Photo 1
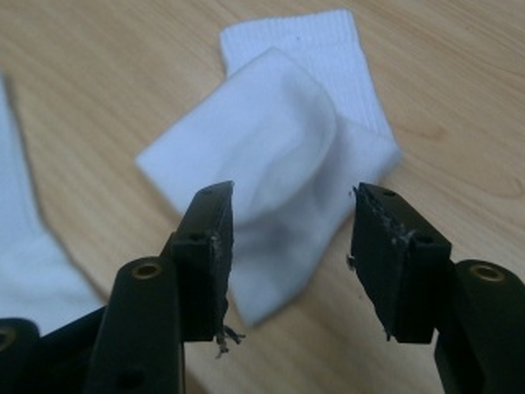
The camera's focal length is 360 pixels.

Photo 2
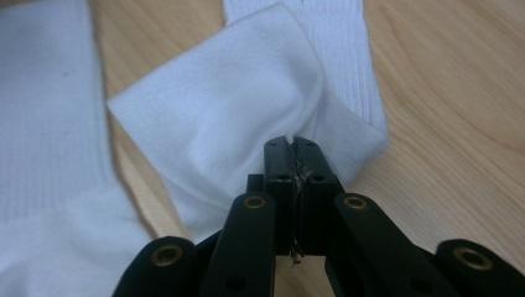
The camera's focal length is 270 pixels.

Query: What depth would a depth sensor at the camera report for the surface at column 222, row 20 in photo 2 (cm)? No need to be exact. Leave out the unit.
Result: 14
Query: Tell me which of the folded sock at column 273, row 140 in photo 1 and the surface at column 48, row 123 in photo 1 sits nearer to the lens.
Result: folded sock at column 273, row 140 in photo 1
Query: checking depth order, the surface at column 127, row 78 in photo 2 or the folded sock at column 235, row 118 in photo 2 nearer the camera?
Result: folded sock at column 235, row 118 in photo 2
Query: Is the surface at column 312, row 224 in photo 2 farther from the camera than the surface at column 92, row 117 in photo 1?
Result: No
